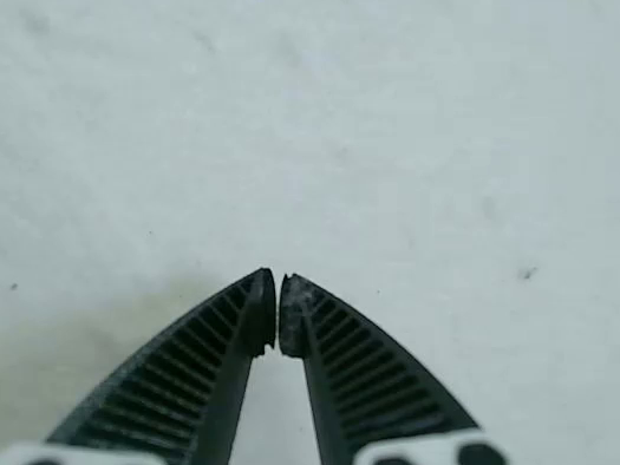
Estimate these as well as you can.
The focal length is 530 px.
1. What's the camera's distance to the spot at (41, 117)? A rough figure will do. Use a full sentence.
The spot at (41, 117) sits 14 cm from the camera.
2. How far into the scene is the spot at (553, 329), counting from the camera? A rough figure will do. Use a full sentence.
Seen from the camera, the spot at (553, 329) lies at a depth of 18 cm.
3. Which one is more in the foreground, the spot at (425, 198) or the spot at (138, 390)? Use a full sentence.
Of the spot at (425, 198) and the spot at (138, 390), the camera is closer to the spot at (138, 390).
